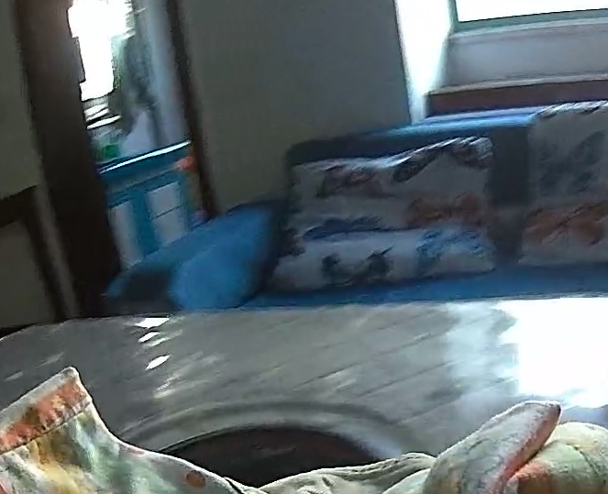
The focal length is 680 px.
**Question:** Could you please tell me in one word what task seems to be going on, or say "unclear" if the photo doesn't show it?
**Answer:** Unclear

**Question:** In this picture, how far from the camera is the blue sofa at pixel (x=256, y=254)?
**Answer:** The z-distance from the camera to the blue sofa at pixel (x=256, y=254) is 1.98 metres.

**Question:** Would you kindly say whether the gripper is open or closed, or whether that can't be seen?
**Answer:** Can't be seen

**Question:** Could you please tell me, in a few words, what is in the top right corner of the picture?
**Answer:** A bright window

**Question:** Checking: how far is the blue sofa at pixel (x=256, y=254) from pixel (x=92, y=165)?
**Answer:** As the crow flies, the blue sofa at pixel (x=256, y=254) to pixel (x=92, y=165) is 1.38 metres.

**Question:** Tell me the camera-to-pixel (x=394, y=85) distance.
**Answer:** Pixel (x=394, y=85) sits 2.15 metres from the camera.

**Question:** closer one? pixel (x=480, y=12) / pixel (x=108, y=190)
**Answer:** Of pixel (x=480, y=12) and pixel (x=108, y=190), the lower depth value goes to pixel (x=480, y=12).

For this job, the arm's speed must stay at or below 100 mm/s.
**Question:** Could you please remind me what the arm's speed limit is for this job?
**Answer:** The arm's speed limit is 100 mm/s.

